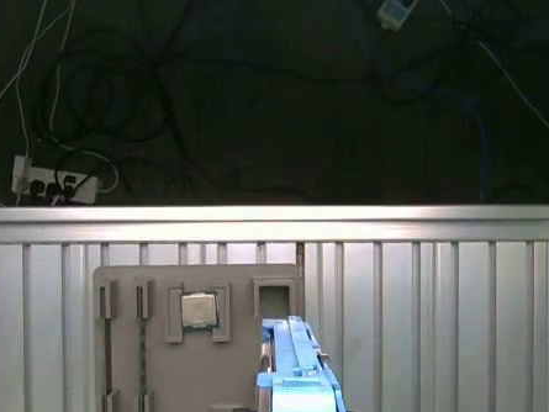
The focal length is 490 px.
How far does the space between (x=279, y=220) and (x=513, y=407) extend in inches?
12.29

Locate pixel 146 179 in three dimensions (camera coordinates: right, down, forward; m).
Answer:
(-0.349, -0.071, 1.329)

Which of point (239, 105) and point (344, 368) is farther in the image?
point (239, 105)

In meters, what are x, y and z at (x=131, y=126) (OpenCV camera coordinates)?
(-0.391, -0.215, 1.339)

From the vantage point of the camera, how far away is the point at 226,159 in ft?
4.389

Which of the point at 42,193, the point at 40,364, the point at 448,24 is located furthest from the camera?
the point at 448,24

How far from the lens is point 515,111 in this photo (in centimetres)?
137.9

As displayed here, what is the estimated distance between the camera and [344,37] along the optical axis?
4.491 ft

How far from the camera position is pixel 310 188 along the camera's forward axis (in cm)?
134.1

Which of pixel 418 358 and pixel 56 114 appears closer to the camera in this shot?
pixel 418 358

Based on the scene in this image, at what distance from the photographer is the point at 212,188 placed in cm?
133.1

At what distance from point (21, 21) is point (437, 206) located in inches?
51.86

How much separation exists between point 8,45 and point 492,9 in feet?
4.390

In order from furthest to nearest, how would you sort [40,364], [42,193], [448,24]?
[448,24] → [42,193] → [40,364]

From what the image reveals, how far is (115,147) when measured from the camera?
1334 mm

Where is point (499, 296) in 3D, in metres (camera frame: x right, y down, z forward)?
(0.233, 0.094, 0.503)

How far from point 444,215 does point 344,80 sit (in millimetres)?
927

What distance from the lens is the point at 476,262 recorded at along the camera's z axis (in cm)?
50.5

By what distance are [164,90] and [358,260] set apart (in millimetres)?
1002

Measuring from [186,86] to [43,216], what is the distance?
3.024ft

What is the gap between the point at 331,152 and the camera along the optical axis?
1.350 m

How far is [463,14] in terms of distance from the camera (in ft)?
4.539
